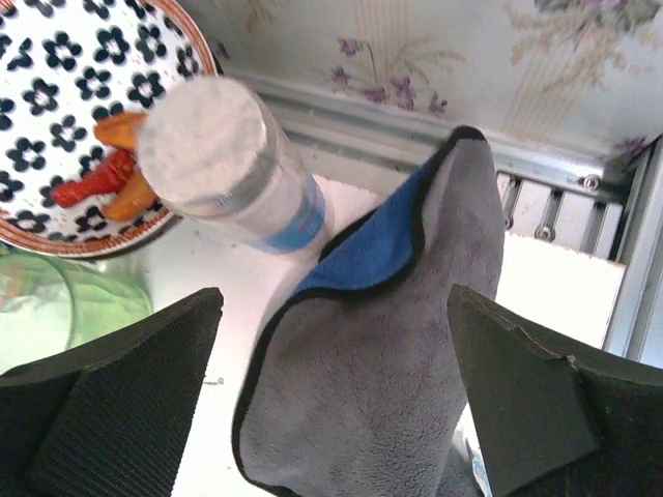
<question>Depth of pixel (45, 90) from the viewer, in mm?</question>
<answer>307 millimetres</answer>
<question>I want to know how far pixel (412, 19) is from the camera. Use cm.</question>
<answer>26.0 centimetres</answer>
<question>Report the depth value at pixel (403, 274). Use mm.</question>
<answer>267 millimetres</answer>
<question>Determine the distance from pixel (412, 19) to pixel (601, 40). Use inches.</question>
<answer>4.3 inches</answer>
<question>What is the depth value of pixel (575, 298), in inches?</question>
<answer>10.4 inches</answer>
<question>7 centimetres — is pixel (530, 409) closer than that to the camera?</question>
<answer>No</answer>
